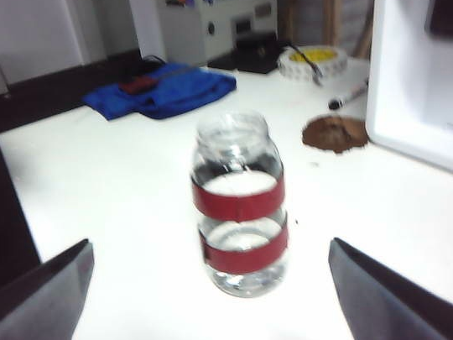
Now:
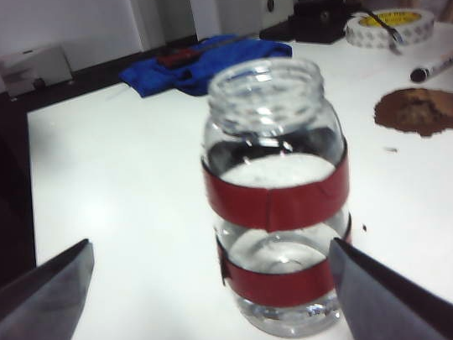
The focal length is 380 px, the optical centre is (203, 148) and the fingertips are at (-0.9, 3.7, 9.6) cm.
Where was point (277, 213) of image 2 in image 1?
[243, 212]
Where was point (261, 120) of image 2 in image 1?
[229, 150]
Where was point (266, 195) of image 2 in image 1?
[235, 200]
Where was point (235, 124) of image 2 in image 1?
[213, 153]
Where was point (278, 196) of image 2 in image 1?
[243, 201]
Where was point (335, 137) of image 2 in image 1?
[276, 160]
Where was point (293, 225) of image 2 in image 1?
[251, 219]
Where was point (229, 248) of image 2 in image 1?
[208, 236]
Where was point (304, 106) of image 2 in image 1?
[257, 141]
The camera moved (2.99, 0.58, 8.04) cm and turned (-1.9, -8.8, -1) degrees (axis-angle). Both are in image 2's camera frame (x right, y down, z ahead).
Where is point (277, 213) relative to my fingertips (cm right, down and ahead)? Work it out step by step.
Same point in image 1: (243, 212)
Lens distortion: small
Corrected for the turn = (243, 212) rotated by (1.9, 8.8, 1) degrees = (302, 202)
Disparity in x = 302 - 277 = 25 px
Pixels from centre = 302 - 203 = 99 px
Depth = (focal length · move right - pixels from centre · move ahead) / disparity = (380 · 2.99 - 99 · 8.04) / 25 = (1136.2 - 795.96) / 25 = 340.24 / 25 = 13.6 cm
Right of the camera = (x - centre x) · depth / focal length = (277 - 203) · 13.6 / 380 = 2.6 cm
Down from the camera = (y - centre y) · depth / focal length = (213 - 148) · 13.6 / 380 = 2.3 cm
From the fingertips = (right, down, depth) - fingertips = (2.6, 2.3, 13.6) - (-0.9, 3.7, 9.6) = (3.5, -1.4, 4.0) cm
Is that point where the fingertips would close? no
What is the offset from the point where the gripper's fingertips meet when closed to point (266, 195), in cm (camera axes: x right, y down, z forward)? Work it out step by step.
Same point in image 1: (235, 200)
Lens distortion: small
Corrected for the turn = (235, 200) rotated by (1.9, 8.8, 1) degrees = (294, 189)
Disparity in x = 294 - 266 = 28 px
Pixels from centre = 294 - 203 = 91 px
Depth = (focal length · move right - pixels from centre · move ahead) / disparity = (380 · 2.99 - 91 · 8.04) / 28 = (1136.2 - 731.64) / 28 = 404.56 / 28 = 14.4 cm
Right of the camera = (x - centre x) · depth / focal length = (266 - 203) · 14.4 / 380 = 2.4 cm
Down from the camera = (y - centre y) · depth / focal length = (195 - 148) · 14.4 / 380 = 1.8 cm
From the fingertips = (right, down, depth) - fingertips = (2.4, 1.8, 14.4) - (-0.9, 3.7, 9.6) = (3.3, -1.9, 4.8) cm
Is that point where the fingertips would close? no
